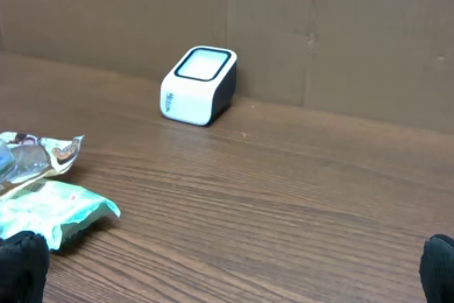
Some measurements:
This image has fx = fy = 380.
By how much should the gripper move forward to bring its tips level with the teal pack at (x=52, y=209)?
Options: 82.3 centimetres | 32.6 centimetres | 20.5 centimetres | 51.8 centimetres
20.5 centimetres
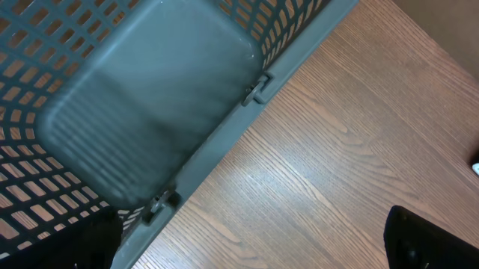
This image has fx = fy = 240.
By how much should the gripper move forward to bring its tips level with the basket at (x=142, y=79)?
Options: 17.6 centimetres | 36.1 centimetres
36.1 centimetres
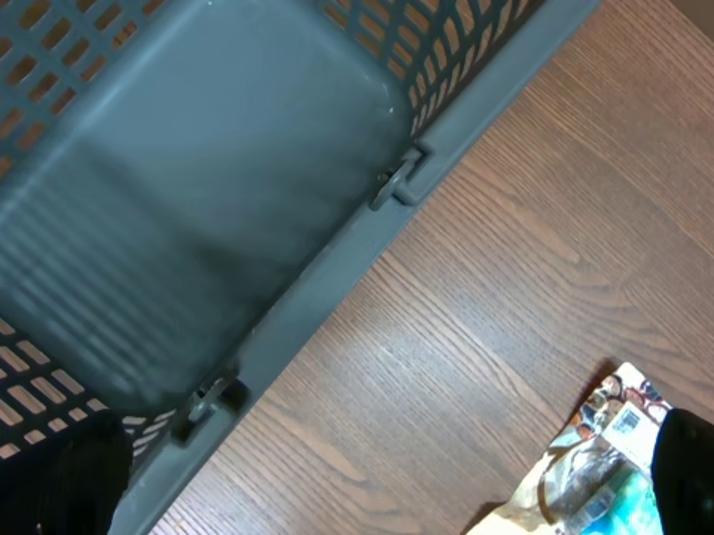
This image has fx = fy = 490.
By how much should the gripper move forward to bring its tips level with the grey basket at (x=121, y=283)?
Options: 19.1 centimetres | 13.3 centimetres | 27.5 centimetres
27.5 centimetres
